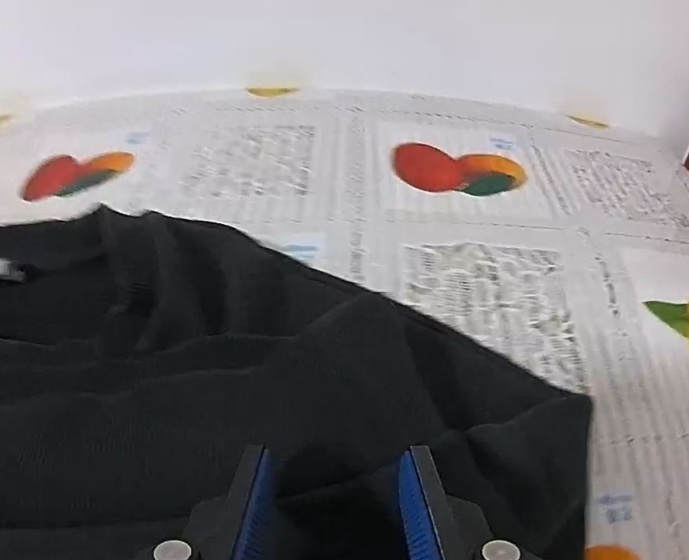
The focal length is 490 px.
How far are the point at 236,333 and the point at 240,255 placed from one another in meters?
0.040

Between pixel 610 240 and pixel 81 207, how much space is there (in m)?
0.307

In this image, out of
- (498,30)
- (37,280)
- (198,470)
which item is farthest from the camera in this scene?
(498,30)

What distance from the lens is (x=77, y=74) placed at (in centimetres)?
34.0

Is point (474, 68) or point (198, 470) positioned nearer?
point (198, 470)

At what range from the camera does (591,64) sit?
327mm

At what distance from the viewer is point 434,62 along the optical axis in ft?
1.116

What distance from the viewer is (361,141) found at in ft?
1.002

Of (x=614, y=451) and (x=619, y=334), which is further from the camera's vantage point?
(x=619, y=334)

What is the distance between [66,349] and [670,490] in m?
0.248

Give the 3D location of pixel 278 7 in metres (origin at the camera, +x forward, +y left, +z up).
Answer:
(0.313, 0.045, 0.196)

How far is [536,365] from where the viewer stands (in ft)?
0.637

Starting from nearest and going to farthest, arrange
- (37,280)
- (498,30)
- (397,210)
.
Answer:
1. (37,280)
2. (397,210)
3. (498,30)

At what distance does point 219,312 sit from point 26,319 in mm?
94

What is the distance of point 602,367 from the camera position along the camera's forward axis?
19.3 cm

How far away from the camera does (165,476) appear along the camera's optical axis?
13.6 centimetres

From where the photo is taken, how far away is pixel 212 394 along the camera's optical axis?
149 millimetres

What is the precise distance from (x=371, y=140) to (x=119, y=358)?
0.683 ft

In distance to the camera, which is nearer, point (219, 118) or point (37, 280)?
point (37, 280)

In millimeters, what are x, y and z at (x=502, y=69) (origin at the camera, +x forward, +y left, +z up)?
(339, -119, 163)

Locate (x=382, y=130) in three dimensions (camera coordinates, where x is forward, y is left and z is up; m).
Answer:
(0.317, -0.025, 0.100)

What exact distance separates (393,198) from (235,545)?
8.54 inches

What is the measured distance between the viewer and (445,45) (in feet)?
1.082
